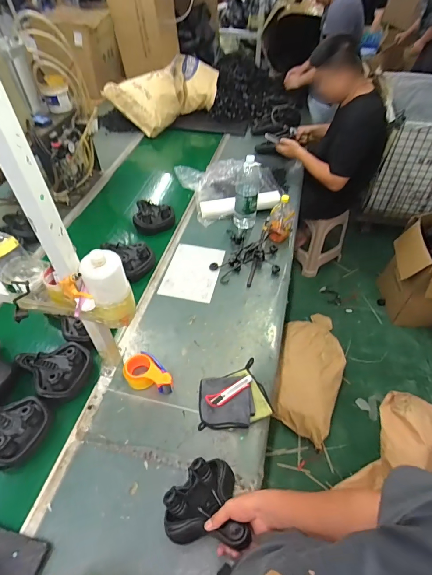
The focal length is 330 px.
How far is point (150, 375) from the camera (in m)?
0.995
